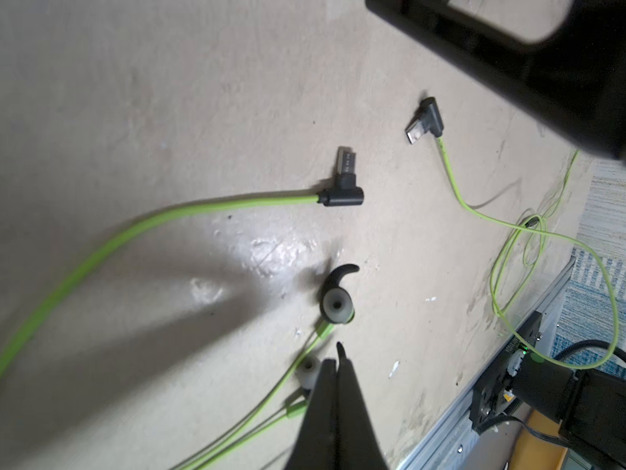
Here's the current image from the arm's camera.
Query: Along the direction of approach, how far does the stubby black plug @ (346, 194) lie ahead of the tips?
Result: 40 millimeters in the pointing direction.
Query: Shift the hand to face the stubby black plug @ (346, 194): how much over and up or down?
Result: Approximately 1 millimeter to the right and 45 millimeters up.
